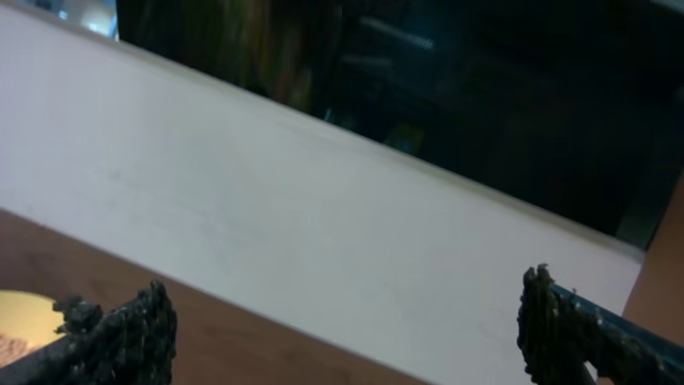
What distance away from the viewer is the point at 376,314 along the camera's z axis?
66.0 centimetres

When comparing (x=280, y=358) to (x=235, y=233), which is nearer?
(x=280, y=358)

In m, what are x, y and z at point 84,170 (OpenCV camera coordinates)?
(-0.476, -0.037, 0.645)

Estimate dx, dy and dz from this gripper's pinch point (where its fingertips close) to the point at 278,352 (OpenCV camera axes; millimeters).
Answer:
(-97, 226, 463)

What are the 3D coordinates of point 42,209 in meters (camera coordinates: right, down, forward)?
(-0.564, 0.035, 0.654)

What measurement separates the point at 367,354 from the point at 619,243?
0.536m

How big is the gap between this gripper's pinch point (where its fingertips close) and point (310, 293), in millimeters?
583

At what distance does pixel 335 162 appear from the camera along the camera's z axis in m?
0.635

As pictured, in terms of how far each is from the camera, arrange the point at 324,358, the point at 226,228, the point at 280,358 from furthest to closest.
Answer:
the point at 226,228 > the point at 324,358 > the point at 280,358

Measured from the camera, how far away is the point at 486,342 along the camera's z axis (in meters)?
0.674

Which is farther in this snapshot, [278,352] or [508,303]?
[508,303]

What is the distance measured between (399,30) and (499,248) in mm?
457

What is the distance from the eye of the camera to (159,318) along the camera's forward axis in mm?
91

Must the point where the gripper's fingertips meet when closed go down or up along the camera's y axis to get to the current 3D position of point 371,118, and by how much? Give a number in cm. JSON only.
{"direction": "up", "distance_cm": 17.4}

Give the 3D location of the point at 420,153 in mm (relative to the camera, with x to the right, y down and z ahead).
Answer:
(159, -72, 675)

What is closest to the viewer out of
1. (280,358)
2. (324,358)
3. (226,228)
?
(280,358)

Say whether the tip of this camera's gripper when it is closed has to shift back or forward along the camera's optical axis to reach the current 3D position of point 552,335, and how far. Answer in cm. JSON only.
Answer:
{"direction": "back", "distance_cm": 1.9}

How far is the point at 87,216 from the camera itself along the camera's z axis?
0.651 meters

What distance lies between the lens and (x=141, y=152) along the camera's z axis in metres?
0.639

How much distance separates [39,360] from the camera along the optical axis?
6.2cm

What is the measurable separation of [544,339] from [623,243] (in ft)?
2.550

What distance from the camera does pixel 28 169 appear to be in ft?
2.128

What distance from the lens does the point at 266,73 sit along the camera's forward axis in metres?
0.667

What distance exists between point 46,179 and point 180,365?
0.468 m

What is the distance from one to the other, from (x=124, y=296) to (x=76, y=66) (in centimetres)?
43.0

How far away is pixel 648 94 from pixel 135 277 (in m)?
1.012

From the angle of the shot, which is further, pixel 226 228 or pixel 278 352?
pixel 226 228
